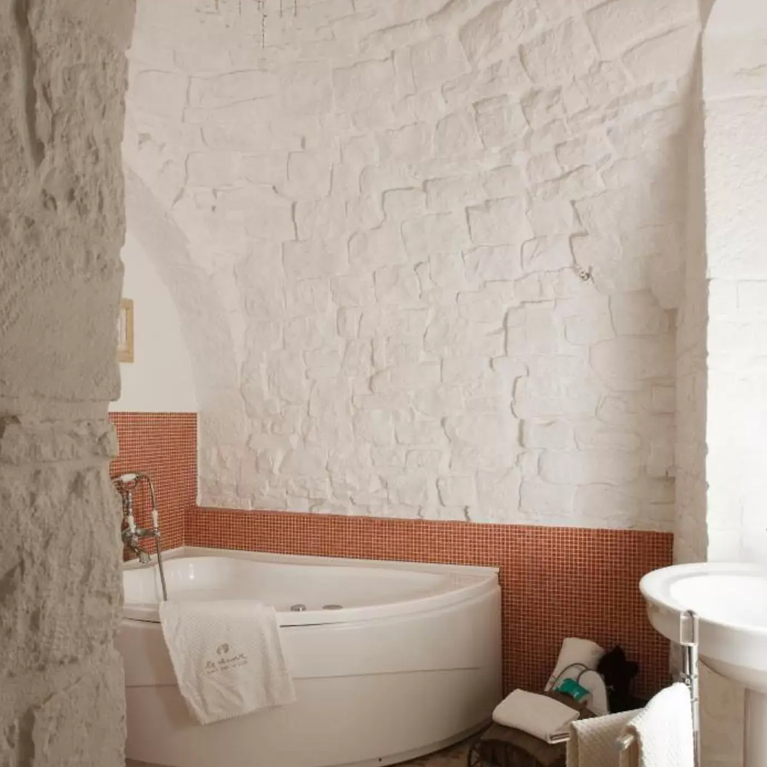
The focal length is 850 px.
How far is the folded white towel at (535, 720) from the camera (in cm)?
295.7
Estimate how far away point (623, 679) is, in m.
3.34
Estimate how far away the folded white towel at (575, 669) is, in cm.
329.3
